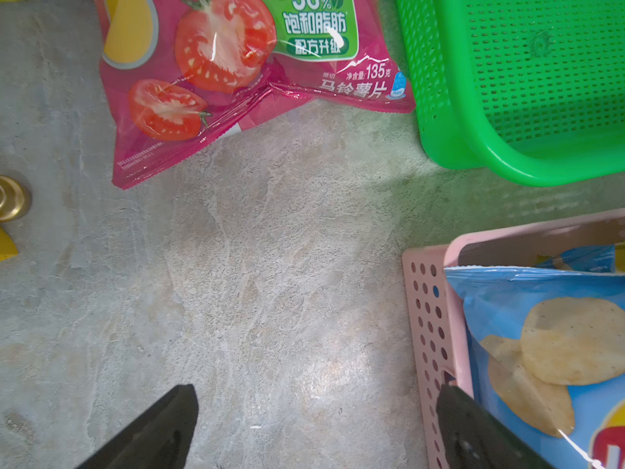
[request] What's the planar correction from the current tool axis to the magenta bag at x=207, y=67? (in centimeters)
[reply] left 5.9 cm and up 10.4 cm
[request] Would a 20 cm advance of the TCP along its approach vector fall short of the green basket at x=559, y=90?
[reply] yes
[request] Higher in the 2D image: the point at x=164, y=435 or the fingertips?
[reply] the fingertips
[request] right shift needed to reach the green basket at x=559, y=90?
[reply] yes
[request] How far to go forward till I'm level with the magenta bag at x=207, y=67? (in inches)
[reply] 4.0 in
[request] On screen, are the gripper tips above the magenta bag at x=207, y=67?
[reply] no
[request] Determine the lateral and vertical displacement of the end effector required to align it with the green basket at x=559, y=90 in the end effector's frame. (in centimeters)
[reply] right 25.7 cm and up 9.9 cm
